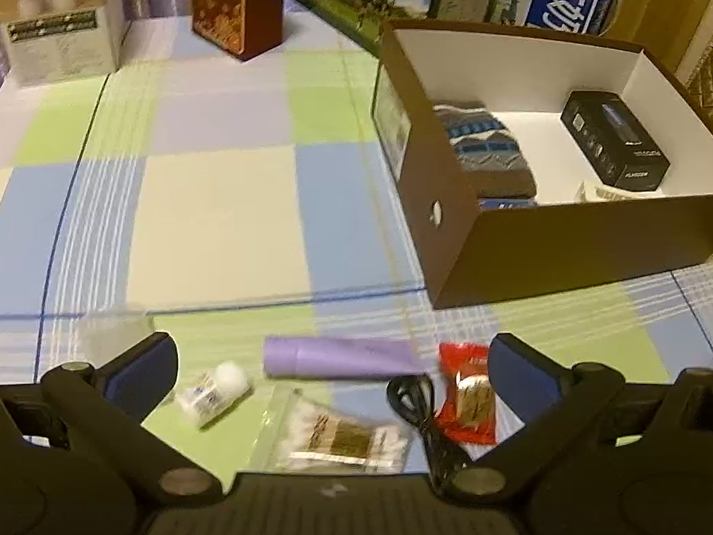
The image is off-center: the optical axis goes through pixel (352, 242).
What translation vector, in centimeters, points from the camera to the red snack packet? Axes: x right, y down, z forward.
(9.2, 12.2, 31.3)
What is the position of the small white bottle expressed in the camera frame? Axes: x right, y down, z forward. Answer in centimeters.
(-7.7, 11.3, 30.5)
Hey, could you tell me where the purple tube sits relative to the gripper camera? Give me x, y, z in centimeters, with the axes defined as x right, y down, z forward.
(0.5, 9.6, 33.4)
